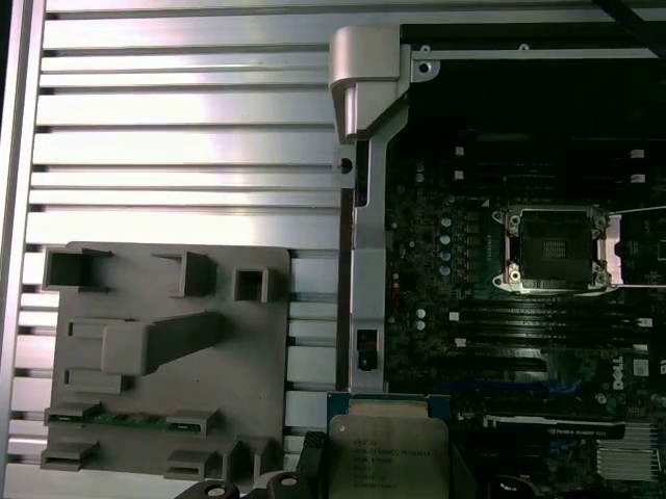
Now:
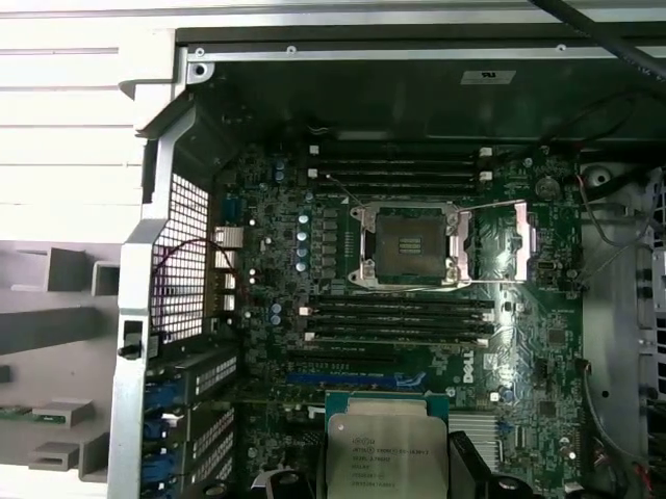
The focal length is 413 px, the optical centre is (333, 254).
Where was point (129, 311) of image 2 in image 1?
[363, 320]
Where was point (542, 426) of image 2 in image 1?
out of view
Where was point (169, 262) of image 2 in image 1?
hidden
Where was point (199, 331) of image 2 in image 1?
hidden
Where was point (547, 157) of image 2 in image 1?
out of view
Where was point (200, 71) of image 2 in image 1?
[424, 69]
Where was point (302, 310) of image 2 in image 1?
[452, 315]
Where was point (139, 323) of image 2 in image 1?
[373, 332]
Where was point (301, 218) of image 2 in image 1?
[443, 221]
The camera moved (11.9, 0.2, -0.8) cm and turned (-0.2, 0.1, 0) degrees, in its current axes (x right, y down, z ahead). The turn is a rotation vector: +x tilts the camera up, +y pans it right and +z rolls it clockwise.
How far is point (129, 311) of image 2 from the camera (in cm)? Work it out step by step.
In image 1: (363, 320)
Lens distortion: small
With the camera's turn undone = (363, 320) rotated by (0.2, -0.1, 0) degrees = (362, 319)
Parallax in x = 362 - 129 = 233 px
Pixels from centre = 362 - 333 = 29 px
Depth = (focal length * move right - pixels from centre * move ahead) / parallax = (413 * 11.9 - 29 * (-0.8)) / 233 = (4914.7 - (-23.2)) / 233 = 4937.9 / 233 = 21.2 cm
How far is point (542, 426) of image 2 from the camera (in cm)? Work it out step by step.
In image 1: out of view, so can't triangulate
Depth: about 33.1 cm
